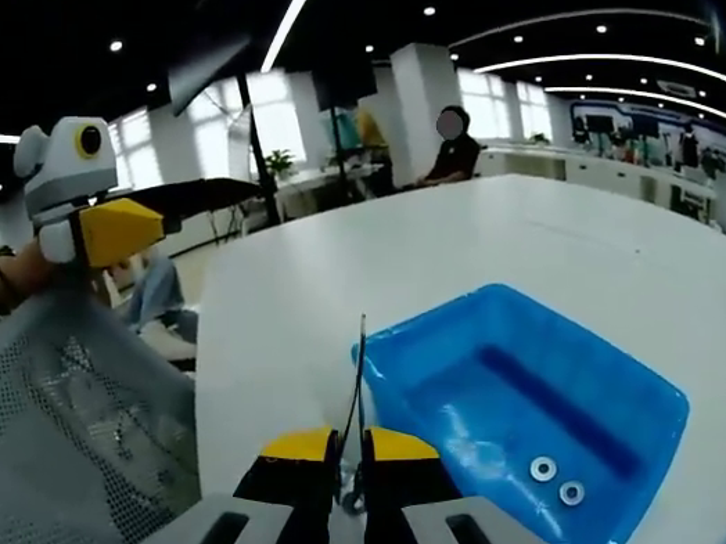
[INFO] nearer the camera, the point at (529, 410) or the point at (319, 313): point at (529, 410)
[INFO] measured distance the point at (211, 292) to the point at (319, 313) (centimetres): 21
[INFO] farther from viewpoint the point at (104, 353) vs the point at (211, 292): point at (211, 292)
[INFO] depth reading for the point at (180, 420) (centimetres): 18
